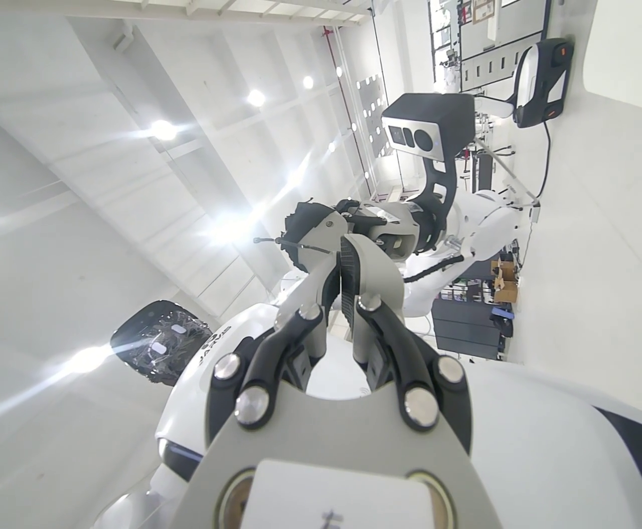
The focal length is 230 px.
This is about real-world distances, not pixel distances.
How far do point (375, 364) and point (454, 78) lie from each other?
331.2 cm

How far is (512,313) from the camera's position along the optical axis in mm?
4079

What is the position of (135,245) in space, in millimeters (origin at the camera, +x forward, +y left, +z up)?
(3805, 3483, 28)

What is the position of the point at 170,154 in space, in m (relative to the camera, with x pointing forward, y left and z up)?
(4.017, 3.058, 1.679)

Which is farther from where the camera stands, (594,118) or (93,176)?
(93,176)

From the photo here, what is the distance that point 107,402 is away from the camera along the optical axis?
3.248m

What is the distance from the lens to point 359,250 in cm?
10.4

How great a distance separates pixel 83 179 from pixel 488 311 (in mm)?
7071

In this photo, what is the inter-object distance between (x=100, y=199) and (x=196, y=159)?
5.267ft

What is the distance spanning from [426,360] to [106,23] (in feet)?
19.162

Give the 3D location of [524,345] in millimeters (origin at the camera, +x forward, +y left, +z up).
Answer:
(3452, -2847, -1523)

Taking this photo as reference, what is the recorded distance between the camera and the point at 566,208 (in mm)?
2053

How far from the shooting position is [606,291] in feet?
4.995

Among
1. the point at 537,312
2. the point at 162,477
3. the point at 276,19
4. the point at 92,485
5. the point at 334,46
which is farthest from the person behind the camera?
the point at 334,46

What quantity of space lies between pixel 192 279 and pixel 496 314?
19.730 feet

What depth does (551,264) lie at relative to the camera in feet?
7.923

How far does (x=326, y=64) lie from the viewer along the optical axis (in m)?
6.355

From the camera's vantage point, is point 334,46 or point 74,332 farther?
point 334,46

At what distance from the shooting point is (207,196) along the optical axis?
459.1cm

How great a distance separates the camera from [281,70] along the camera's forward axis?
5328 mm

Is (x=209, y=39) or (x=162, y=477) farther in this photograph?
(x=209, y=39)

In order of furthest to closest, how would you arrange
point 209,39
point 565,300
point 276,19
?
point 276,19
point 209,39
point 565,300

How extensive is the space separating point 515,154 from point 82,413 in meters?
7.469
